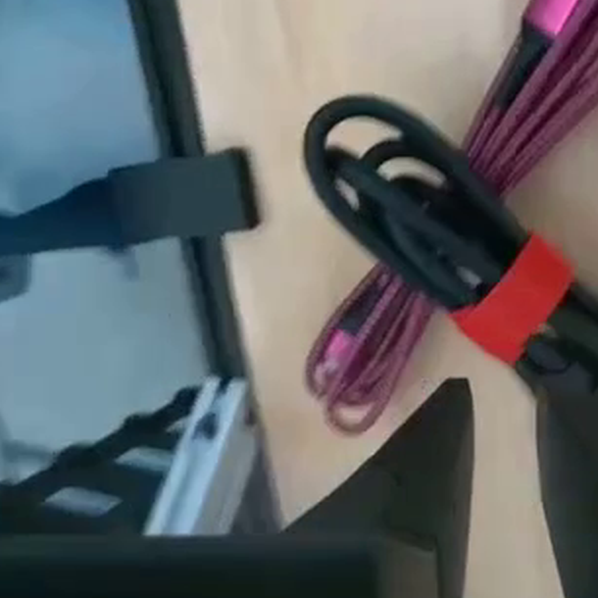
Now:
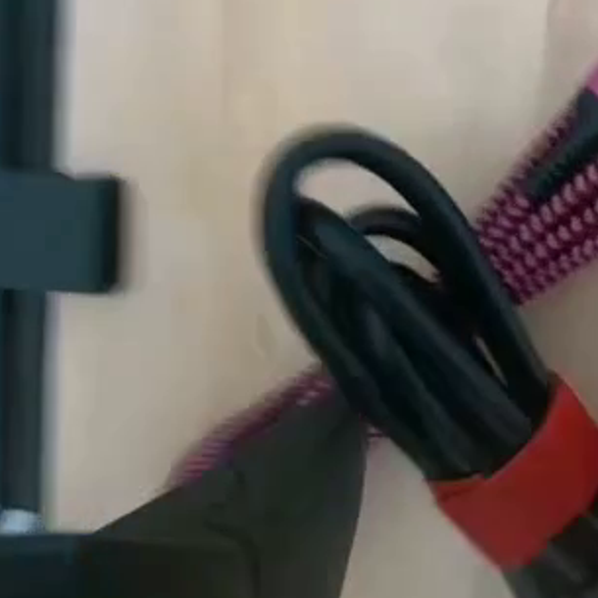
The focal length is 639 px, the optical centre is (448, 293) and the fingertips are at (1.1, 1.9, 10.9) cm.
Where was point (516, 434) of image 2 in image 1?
[493, 278]
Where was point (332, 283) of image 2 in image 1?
[366, 203]
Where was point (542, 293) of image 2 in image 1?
[522, 170]
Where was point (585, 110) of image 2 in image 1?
[525, 32]
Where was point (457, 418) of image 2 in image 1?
[459, 275]
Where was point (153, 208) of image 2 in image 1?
[268, 164]
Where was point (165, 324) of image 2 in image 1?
[293, 241]
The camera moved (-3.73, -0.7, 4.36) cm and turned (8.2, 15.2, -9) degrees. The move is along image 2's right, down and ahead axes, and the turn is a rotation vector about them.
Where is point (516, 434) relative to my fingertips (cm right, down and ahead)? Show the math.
In image 1: (493, 278)
Lens distortion: small
With the camera's turn undone = (493, 278) rotated by (-8.2, -15.2, 9) degrees = (316, 364)
Parallax in x = 316 - 516 = -200 px
Pixels from centre = 316 - 448 = -132 px
Depth = (focal length * move right - pixels from centre * move ahead) / parallax = (639 * (-3.73) - (-132) * 4.36) / (-200) = (-2383.47 - (-575.52)) / (-200) = -1807.95 / (-200) = 9.0 cm
Right of the camera = (x - centre x) * depth / focal length = (516 - 448) * 9.0 / 639 = 1.0 cm
Down from the camera = (y - centre y) * depth / focal length = (434 - 293) * 9.0 / 639 = 2.0 cm
Offset = (right, down, depth) - fingertips = (1.0, 2.0, 9.0) - (1.1, 1.9, 10.9) = (-0.1, 0.1, -1.9) cm
Between the fingers? yes
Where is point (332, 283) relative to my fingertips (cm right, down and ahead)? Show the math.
In image 1: (366, 203)
Lens distortion: small
With the camera's turn undone = (366, 203) rotated by (-8.2, -15.2, 9) degrees = (195, 266)
Parallax in x = 195 - 332 = -137 px
Pixels from centre = 195 - 448 = -253 px
Depth = (focal length * move right - pixels from centre * move ahead) / parallax = (639 * (-3.73) - (-253) * 4.36) / (-137) = (-2383.47 - (-1103.08)) / (-137) = -1280.39 / (-137) = 9.3 cm
Right of the camera = (x - centre x) * depth / focal length = (332 - 448) * 9.3 / 639 = -1.7 cm
Down from the camera = (y - centre y) * depth / focal length = (283 - 293) * 9.3 / 639 = -0.1 cm
Offset = (right, down, depth) - fingertips = (-1.7, -0.1, 9.3) - (1.1, 1.9, 10.9) = (-2.8, -2.0, -1.6) cm
Between the fingers? no
